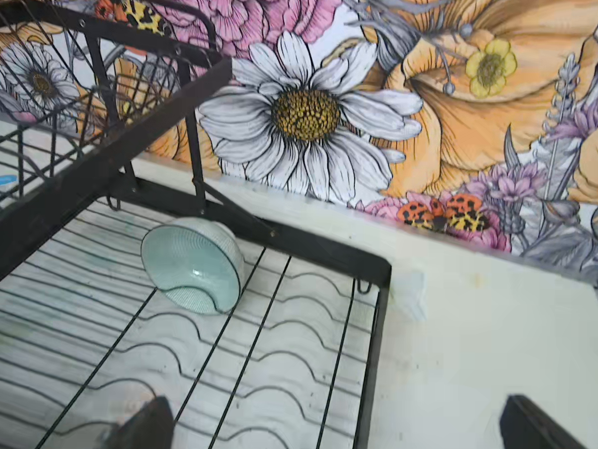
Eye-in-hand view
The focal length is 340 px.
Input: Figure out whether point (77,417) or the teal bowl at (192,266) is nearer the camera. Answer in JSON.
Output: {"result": "point (77,417)"}
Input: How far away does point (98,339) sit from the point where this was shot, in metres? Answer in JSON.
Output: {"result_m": 0.378}
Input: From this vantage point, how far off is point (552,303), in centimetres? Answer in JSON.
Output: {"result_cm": 46.2}
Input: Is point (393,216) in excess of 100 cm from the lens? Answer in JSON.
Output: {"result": false}
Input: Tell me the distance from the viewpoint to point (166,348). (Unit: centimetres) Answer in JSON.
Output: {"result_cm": 36.7}
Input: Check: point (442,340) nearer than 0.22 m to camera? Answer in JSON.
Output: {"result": false}
